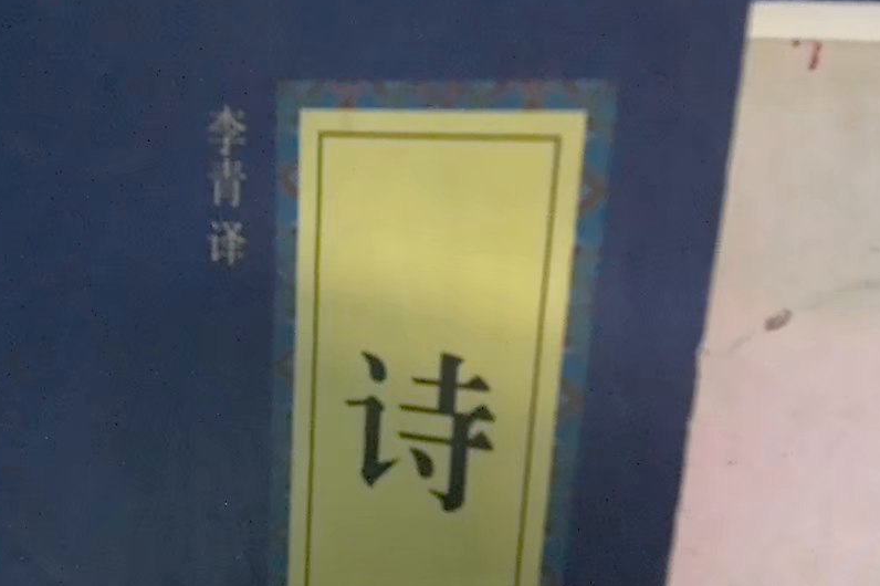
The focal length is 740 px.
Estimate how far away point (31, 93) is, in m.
0.087
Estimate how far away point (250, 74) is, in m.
0.082
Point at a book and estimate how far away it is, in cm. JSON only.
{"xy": [161, 293], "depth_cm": 8.6}
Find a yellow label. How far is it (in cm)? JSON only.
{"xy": [435, 197], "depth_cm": 7.9}
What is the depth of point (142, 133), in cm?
8.5
